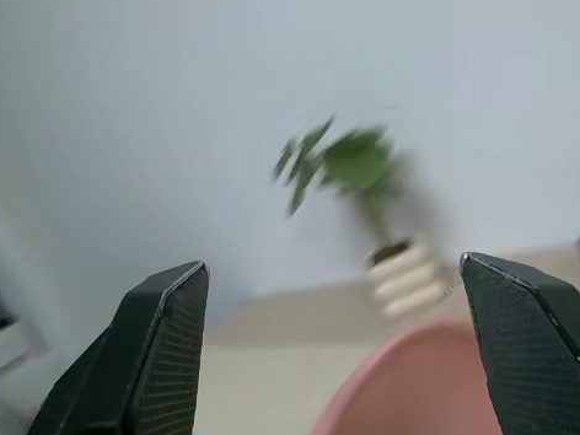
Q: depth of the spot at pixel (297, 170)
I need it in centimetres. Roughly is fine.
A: Depth: 68 cm.
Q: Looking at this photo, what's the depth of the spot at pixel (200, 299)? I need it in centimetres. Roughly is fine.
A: Maybe 9 cm.
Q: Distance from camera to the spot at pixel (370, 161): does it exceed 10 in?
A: yes
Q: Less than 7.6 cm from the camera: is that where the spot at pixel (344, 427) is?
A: no
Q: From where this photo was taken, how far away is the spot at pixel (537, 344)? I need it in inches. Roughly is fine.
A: The spot at pixel (537, 344) sits about 3 in away.
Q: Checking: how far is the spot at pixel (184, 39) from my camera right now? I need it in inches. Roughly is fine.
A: Around 33 in.
